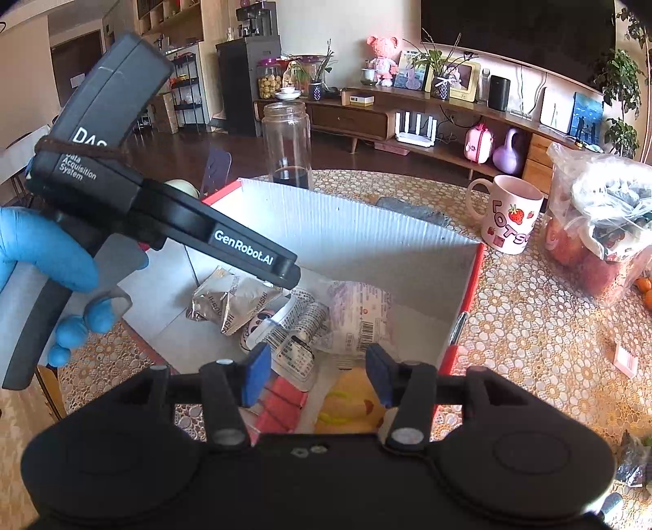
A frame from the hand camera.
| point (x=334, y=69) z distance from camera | 188.0cm |
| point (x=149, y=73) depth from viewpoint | 9.0cm |
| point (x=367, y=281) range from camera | 33.0cm |
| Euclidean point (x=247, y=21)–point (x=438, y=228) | 271.8cm |
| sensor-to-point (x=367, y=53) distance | 166.0cm |
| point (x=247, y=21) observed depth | 180.8cm |
